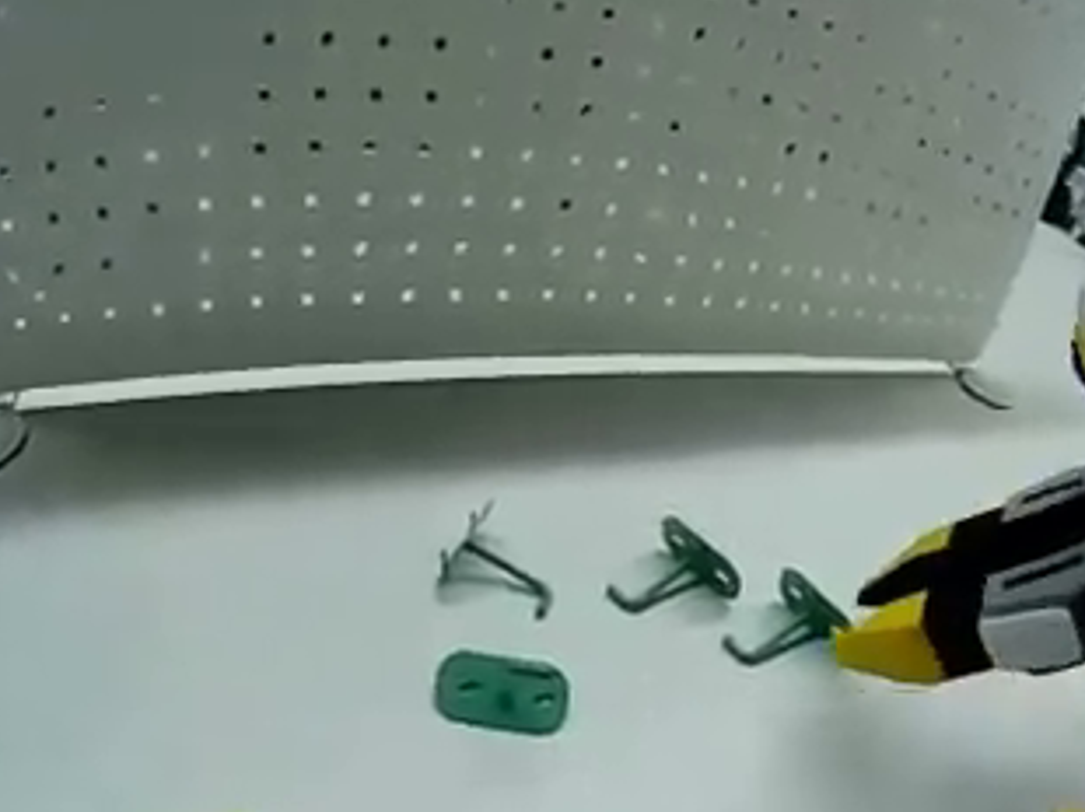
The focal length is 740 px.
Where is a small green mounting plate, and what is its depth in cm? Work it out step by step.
Position in the image: (512, 694)
Endpoints: (435, 683), (566, 703)
Apparent span = √((566 − 435)² + (703 − 683)²) = 133 px
True span ≈ 4.4 cm
Depth = focal length × true span / apparent span = 740 × 4.4 / 133 = 24.5 cm
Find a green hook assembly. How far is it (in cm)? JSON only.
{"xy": [698, 568], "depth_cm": 30.5}
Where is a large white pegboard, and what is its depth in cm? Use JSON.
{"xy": [418, 8], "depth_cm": 26.4}
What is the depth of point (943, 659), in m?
0.227
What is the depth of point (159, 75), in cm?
22.8
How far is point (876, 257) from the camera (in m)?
0.472
